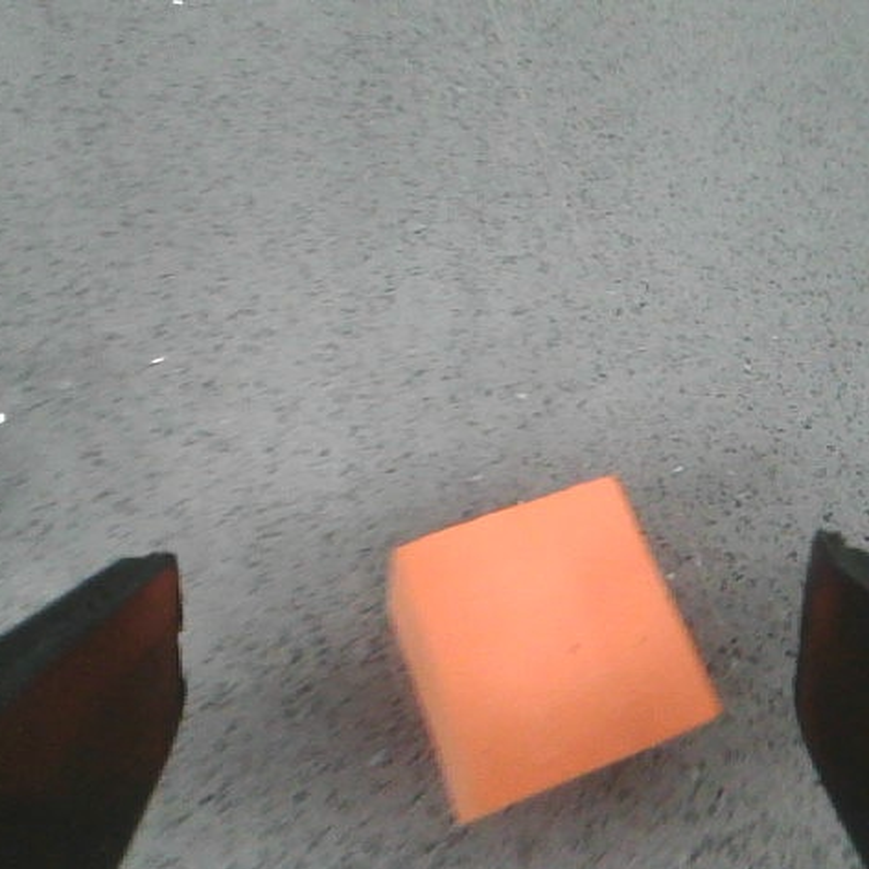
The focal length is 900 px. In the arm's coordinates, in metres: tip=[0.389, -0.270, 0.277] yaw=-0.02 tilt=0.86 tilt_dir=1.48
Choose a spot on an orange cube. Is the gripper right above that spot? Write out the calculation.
Orange cube: pixel (555, 663)
Spot straight below the gripper: (417, 790)
Error right in the picture ≈ 0.027 m
Error up in the picture ≈ 0.021 m
Picture right, in the arm's axes = (cos(yaw), sin(yaw)) = (cos(-0.02), sin(-0.02)) = (1.000, -0.020)
Picture up, in the arm's axes = (-sin(yaw), cos(yaw)) = (0.020, 1.000)
Move = error right × picture right + error up × picture up = 0.027 × (1.000, -0.020) + 0.021 × (0.020, 1.000) = (0.027, 0.020) m
Goal = tip + move = (0.389, -0.270) + (0.027, 0.020) = (0.416, -0.250) m
Distance to move = √(0.027² + 0.020²) = 0.034 m
Lined up (within 0.02 m)? 0.034 ≥ 0.02, so no
